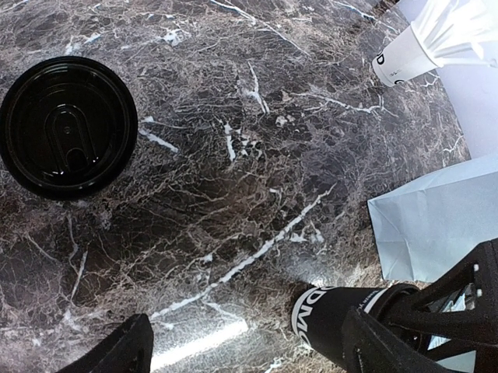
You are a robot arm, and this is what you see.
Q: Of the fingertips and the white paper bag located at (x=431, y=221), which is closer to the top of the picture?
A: The white paper bag located at (x=431, y=221) is nearer the top of the picture than the fingertips.
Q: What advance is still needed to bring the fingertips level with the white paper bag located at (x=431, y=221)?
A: That'd be 5.5 inches.
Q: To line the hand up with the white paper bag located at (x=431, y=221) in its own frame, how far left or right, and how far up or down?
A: It's 7.8 inches right and 1.6 inches down in the gripper's frame.
